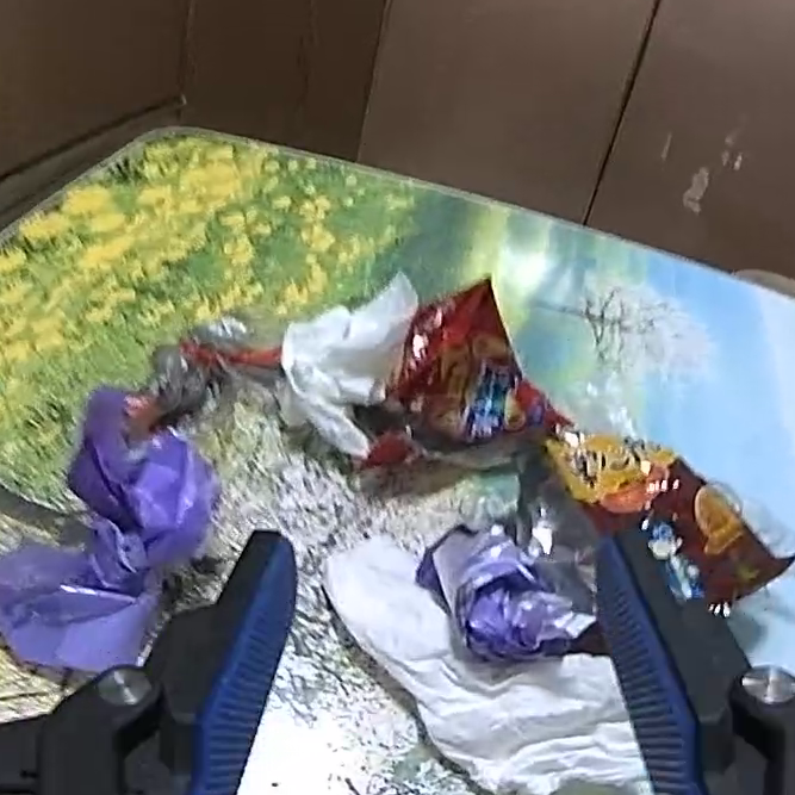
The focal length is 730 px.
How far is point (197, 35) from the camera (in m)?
0.70
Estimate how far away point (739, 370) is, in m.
0.45
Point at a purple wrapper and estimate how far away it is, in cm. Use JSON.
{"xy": [488, 581], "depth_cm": 22.5}
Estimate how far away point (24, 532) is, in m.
0.24
